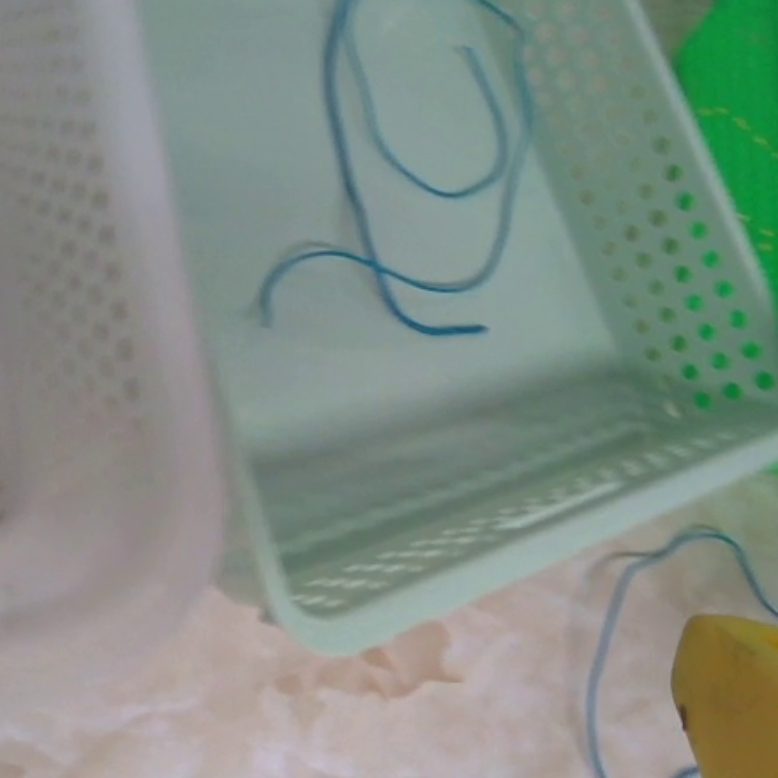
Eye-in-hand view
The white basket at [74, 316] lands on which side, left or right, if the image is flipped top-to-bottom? left
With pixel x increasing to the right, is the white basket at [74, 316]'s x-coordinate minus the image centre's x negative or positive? negative
